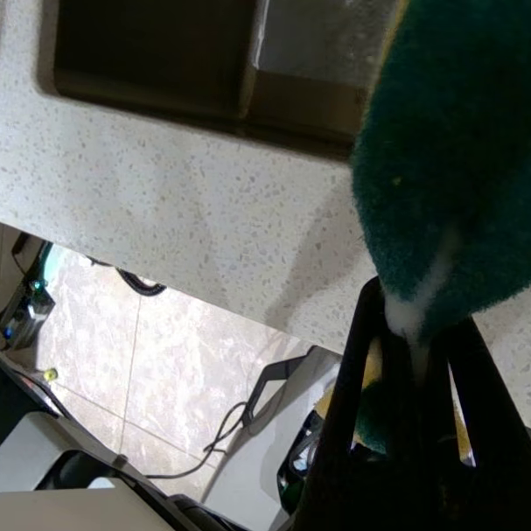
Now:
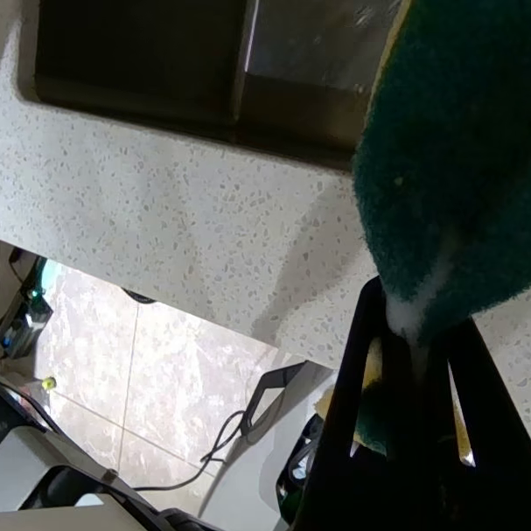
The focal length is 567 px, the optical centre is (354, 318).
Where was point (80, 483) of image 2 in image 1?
[92, 467]
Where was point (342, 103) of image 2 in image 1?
[351, 99]
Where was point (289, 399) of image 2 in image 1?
[291, 391]
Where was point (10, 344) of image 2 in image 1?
[12, 335]
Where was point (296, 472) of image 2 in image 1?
[296, 464]
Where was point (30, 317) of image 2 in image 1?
[32, 308]
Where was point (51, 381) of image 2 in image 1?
[52, 373]
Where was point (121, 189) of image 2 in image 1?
[138, 180]
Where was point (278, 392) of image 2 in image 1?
[280, 384]
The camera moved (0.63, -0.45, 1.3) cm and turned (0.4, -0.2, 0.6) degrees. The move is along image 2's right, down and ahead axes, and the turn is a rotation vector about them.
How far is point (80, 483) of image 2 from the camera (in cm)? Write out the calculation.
Match in image 1: (92, 467)
Lens distortion: small
Without the rotation = (92, 467) rotated by (-0.4, 0.2, -0.6) degrees = (96, 474)
Parallax in x = 96 - 80 = 16 px
Pixels from centre = 96 - 354 = -258 px
Depth = (focal length × move right - pixels from centre × move ahead) / parallax = (567 × 0.63 - (-258) × 1.3) / 16 = (357.21 - (-335.4)) / 16 = 692.61 / 16 = 43.3 cm
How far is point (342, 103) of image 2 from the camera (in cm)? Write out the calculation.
Match in image 1: (351, 99)
Lens distortion: small
Without the rotation = (351, 99) rotated by (-0.4, 0.2, -0.6) degrees = (351, 104)
Parallax in x = 351 - 342 = 9 px, too small to triangulate
Depth by eye ≈ 49.1 cm
